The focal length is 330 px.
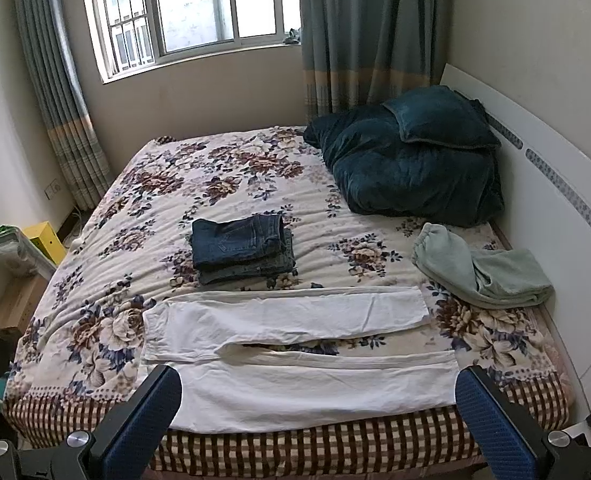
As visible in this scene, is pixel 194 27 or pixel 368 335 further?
pixel 194 27

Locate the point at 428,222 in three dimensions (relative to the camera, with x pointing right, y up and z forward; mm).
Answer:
(501, 75, 1168)

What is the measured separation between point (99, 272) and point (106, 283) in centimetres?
9.6

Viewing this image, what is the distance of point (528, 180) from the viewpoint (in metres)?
1.002

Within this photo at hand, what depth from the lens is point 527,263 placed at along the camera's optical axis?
92.7 cm

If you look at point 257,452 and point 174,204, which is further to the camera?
point 174,204

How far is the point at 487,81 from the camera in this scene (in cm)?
126.3

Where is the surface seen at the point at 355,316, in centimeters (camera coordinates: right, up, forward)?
(16.6, -20.9, 88.0)

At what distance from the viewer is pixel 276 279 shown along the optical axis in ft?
3.310

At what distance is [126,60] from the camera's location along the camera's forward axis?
75.92 inches

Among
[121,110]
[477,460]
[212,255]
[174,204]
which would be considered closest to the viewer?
[477,460]

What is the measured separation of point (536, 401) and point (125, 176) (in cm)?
211.9

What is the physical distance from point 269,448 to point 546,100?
1418 millimetres

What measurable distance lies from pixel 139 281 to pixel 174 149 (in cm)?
108.0

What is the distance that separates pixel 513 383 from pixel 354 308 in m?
0.507

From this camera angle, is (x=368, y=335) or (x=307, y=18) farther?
(x=307, y=18)

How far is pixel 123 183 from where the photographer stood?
1.642m

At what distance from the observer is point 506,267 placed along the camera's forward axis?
93.0 cm

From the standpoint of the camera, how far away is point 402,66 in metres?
1.723

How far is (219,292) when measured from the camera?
96.3 cm

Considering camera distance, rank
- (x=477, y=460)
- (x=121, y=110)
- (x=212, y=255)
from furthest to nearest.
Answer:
(x=121, y=110)
(x=212, y=255)
(x=477, y=460)

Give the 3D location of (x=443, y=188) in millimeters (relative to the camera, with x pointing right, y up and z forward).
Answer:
(537, 201, 1107)

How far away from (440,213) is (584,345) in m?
0.709
